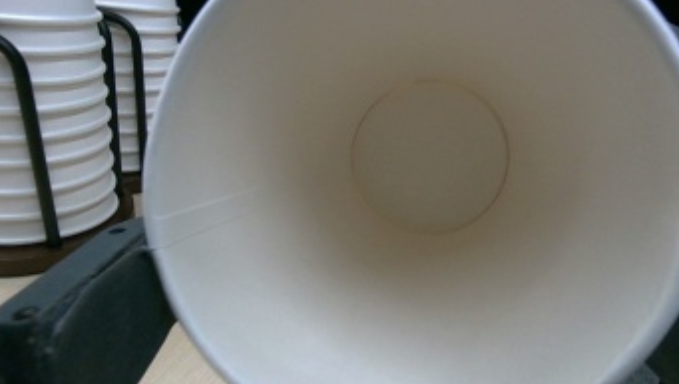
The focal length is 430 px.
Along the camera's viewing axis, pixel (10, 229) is 23.8 centimetres out.
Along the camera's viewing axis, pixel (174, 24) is 32.2 centimetres out.
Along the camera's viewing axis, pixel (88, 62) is 23.5 centimetres out.
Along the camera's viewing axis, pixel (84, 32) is 22.8 centimetres out.
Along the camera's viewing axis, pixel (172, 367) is 20.1 centimetres out.
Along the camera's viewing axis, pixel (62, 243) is 25.1 centimetres out.
